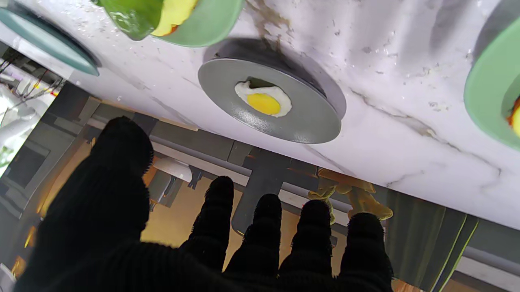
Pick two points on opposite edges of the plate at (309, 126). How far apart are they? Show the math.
True size ≈ 17.3 cm
Edge pixels: (198, 77), (340, 124)
Size in pixels = √((340 − 198)² + (124 − 77)²) = 150 px
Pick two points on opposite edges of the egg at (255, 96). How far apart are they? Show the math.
True size ≈ 7.5 cm
Edge pixels: (235, 91), (291, 105)
Size in pixels = √((291 − 235)² + (105 − 91)²) = 58 px
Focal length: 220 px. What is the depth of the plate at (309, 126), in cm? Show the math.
Depth = focal length × true size ÷ size in pixels = 220 × 17.3 ÷ 150 = 25.4 cm
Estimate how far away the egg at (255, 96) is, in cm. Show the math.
Depth = focal length × true size ÷ size in pixels = 220 × 7.5 ÷ 58 = 28.4 cm
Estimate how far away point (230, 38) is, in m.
0.208
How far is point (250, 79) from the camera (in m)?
0.250
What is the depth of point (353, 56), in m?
0.166
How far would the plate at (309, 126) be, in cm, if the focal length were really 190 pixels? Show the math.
Depth = focal length × true size ÷ size in pixels = 190 × 17.3 ÷ 150 = 21.9 cm
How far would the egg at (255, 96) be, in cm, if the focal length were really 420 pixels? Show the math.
Depth = focal length × true size ÷ size in pixels = 420 × 7.5 ÷ 58 = 54.3 cm
